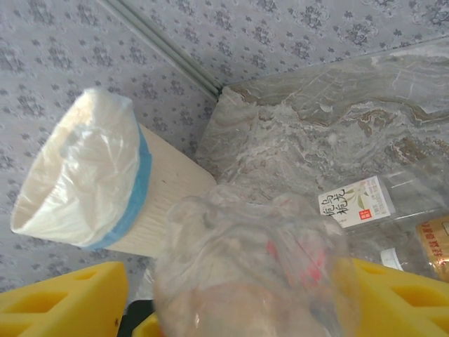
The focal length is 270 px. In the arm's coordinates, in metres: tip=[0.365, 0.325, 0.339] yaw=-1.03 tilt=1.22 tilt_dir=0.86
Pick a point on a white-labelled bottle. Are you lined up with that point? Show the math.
White-labelled bottle: at (354, 201)
Where the gripper would land if lowered straight down: (228, 272)
Offset right in the picture ≈ -0.010 m (measured parallel to the ground, though from here the point appears right of the landing spot)
Offset up in the picture ≈ 0.148 m
Picture right, in the arm's axes = (cos(yaw), sin(yaw)) = (cos(-1.03), sin(-1.03)) = (0.515, -0.857)
Picture up, in the arm's axes = (-sin(yaw), cos(yaw)) = (0.857, 0.515)
Move = offset right × picture right + offset up × picture up = -0.010 × (0.515, -0.857) + 0.148 × (0.857, 0.515) = (0.122, 0.085) m
New position = tip + move = (0.365, 0.325) + (0.122, 0.085) = (0.487, 0.410) m
Length of the move = √(0.122² + 0.085²) = 0.149 m
Lined up (within 0.02 m)? 0.149 ≥ 0.02, so no
